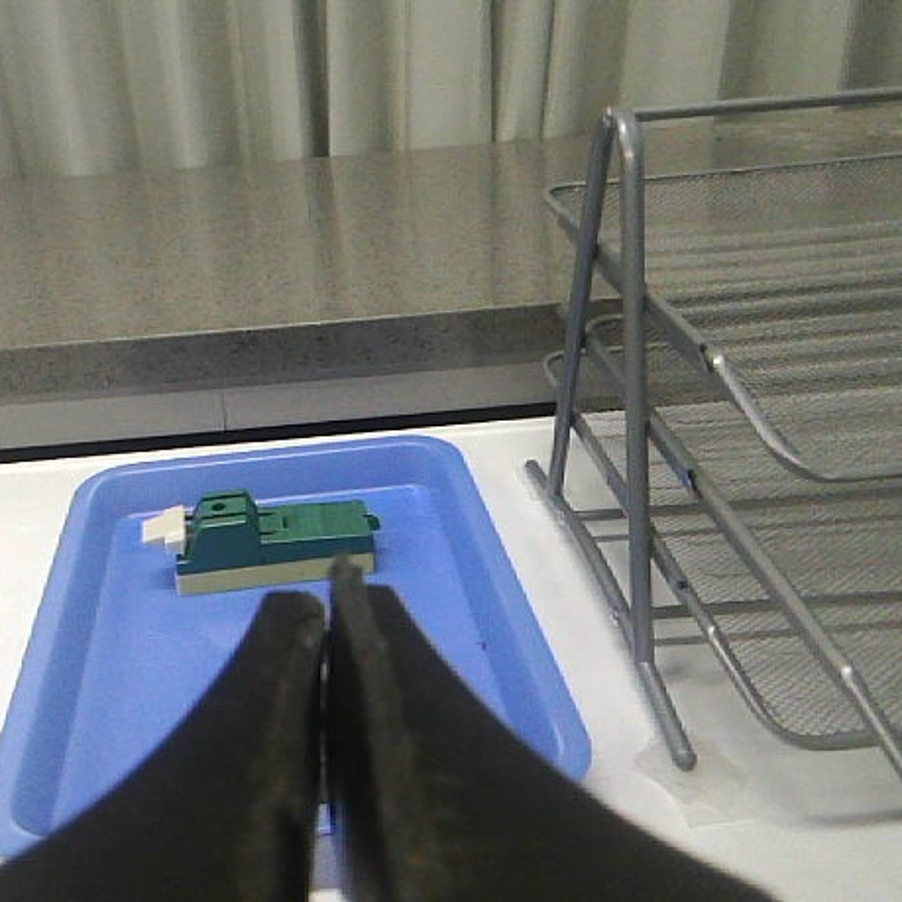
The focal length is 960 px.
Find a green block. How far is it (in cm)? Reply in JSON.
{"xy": [272, 541], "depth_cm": 57.5}
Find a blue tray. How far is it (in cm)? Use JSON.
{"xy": [107, 730], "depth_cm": 48.5}
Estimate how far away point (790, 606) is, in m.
0.347
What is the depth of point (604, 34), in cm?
126.2
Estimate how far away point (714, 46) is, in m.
1.238
